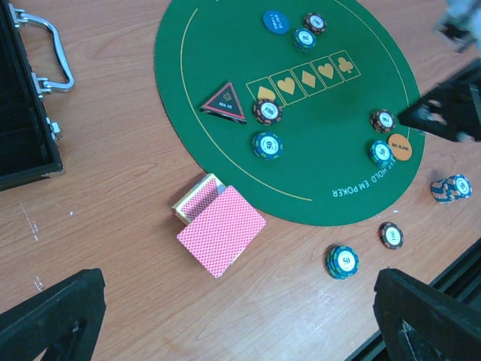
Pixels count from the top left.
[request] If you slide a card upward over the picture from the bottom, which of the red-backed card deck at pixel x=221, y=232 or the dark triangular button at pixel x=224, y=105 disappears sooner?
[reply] the red-backed card deck
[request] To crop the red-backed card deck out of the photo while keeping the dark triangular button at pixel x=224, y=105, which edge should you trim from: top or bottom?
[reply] bottom
